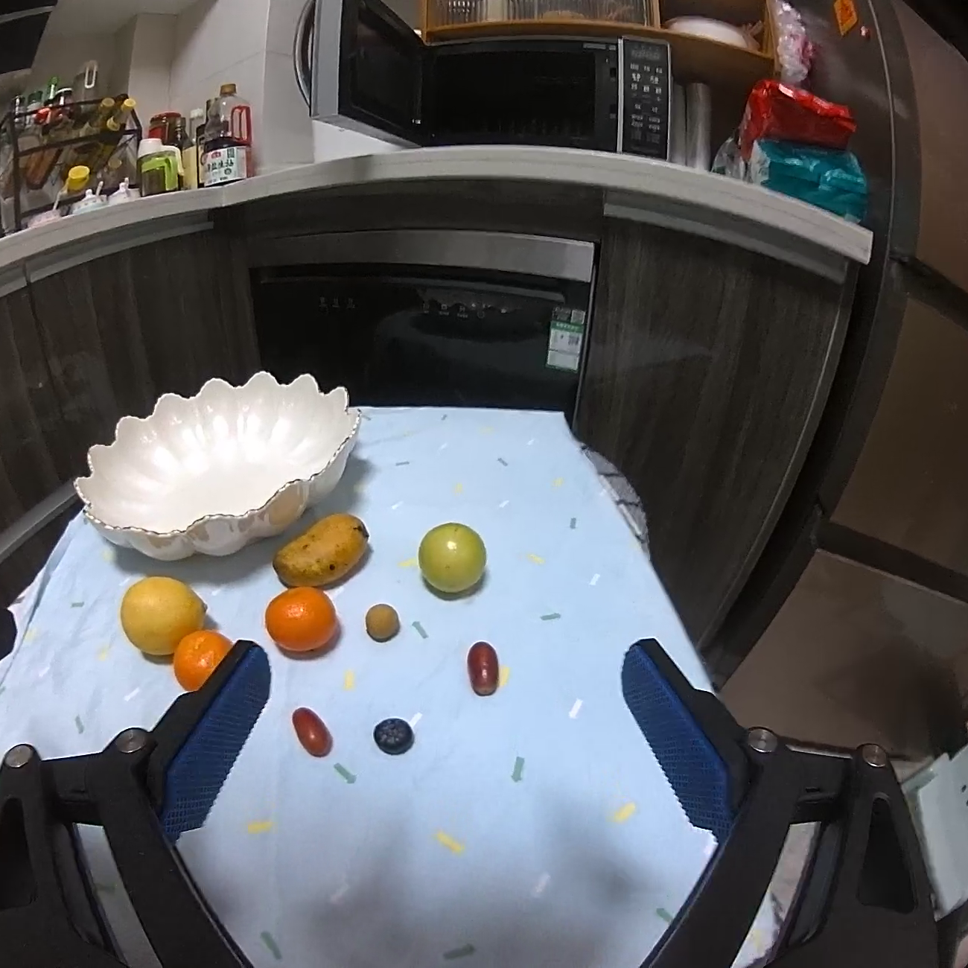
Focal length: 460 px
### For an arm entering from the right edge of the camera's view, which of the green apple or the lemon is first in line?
the green apple

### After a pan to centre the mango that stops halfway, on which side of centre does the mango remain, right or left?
left

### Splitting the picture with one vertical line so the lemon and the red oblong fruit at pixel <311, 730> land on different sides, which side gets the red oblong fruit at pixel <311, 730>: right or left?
right

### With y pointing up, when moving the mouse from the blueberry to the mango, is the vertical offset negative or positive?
positive

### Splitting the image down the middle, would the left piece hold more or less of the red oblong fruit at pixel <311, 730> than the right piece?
more

